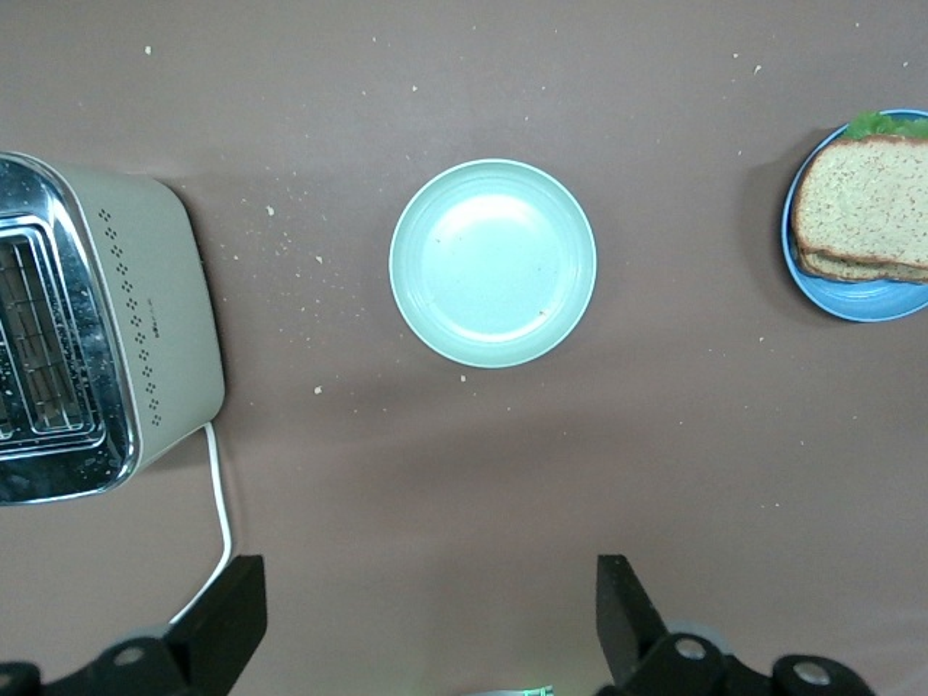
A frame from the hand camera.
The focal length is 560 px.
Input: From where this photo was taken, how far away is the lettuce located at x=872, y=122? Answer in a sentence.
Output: The lettuce located at x=872, y=122 has a depth from the camera of 51.7 cm.
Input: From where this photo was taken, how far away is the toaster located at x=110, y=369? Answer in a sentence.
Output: The toaster located at x=110, y=369 has a depth from the camera of 39.7 cm.
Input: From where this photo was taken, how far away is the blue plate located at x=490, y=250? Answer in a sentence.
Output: The blue plate located at x=490, y=250 has a depth from the camera of 55.5 cm.
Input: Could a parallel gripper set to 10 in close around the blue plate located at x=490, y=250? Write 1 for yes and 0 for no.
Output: 1
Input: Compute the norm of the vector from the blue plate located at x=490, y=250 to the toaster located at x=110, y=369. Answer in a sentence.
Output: A straight line from the blue plate located at x=490, y=250 to the toaster located at x=110, y=369 would be 33.8 cm long.
